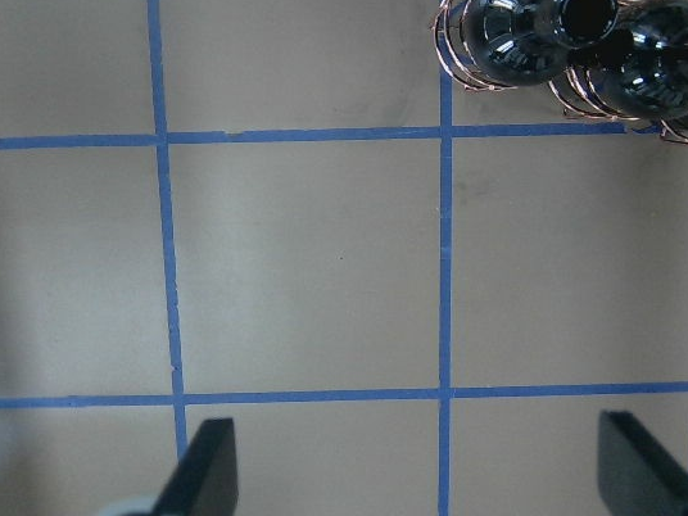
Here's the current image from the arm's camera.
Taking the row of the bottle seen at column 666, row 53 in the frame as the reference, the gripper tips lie below it.
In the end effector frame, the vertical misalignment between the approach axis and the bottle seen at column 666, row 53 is 123mm up.
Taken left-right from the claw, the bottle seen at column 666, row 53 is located 150mm to the right.
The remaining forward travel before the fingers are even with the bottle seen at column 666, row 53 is 179mm.
